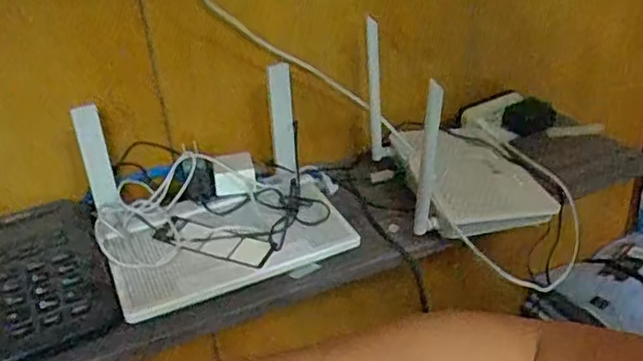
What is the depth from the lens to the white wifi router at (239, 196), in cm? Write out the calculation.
Opposite edges: (123, 317), (359, 236)
Physical size across the line of sight ≈ 24.2 cm
Size in the image = sqrt((359 - 123)^2 + (317 - 236)^2) = 250 px
Focal length ≈ 610 px
Depth = focal length * physical size / size in the image = 610 * 24.2 / 250 = 59.0 cm
